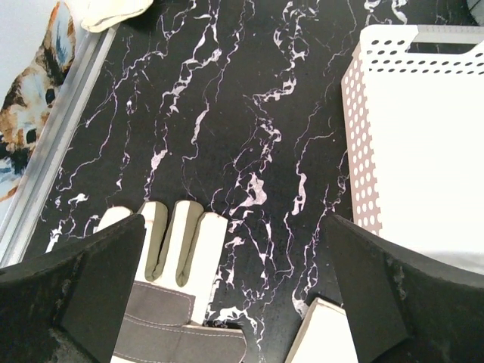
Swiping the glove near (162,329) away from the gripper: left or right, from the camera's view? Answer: Left
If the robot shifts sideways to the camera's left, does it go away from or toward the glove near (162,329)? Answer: Toward
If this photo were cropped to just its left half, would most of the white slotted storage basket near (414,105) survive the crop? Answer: No
